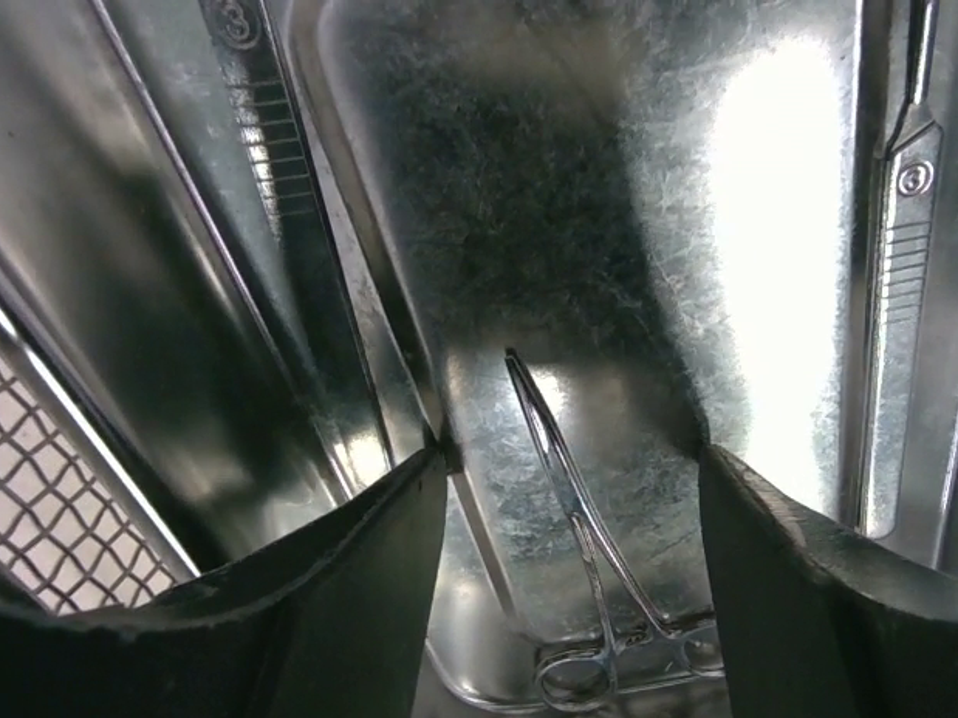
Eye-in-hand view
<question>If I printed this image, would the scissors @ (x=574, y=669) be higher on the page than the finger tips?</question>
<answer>no</answer>
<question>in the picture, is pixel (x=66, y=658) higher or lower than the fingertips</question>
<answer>lower</answer>
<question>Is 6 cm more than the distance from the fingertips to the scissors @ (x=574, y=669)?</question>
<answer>no</answer>
